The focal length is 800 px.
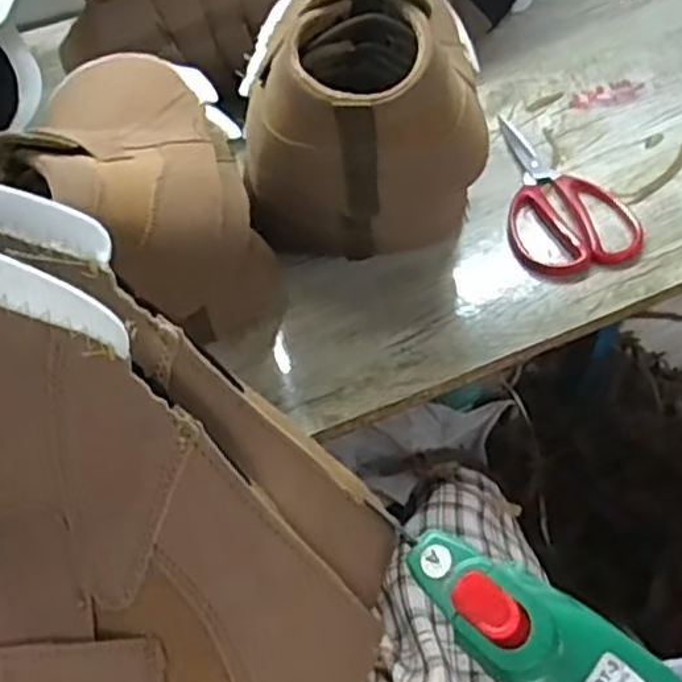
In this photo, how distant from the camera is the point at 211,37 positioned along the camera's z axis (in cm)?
71.9

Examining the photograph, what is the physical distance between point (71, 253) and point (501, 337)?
38.5 cm

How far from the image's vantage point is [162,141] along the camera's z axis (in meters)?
0.522

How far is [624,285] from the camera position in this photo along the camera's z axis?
612 mm

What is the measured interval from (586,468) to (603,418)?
10.2cm

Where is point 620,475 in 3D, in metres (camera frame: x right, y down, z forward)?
(0.347, 0.167, 1.005)

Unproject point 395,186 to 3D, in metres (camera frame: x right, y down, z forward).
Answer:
(0.033, -0.095, 0.488)

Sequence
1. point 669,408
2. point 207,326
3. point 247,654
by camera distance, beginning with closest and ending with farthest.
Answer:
point 247,654 < point 207,326 < point 669,408

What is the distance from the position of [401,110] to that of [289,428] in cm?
23.3

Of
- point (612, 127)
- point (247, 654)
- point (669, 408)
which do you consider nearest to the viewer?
point (247, 654)

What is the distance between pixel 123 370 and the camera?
0.251 m

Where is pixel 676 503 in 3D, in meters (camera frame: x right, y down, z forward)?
(0.402, 0.194, 0.971)

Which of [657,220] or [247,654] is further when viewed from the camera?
[657,220]

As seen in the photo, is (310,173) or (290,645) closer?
(290,645)

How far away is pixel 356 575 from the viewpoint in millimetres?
264

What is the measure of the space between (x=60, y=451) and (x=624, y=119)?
635 mm

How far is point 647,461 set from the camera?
1.006 metres

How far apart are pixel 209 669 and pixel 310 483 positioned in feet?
0.211

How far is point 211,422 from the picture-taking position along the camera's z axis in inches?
10.51

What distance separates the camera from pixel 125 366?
0.820 feet

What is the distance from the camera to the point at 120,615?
25.8 centimetres

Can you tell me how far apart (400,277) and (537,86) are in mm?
280
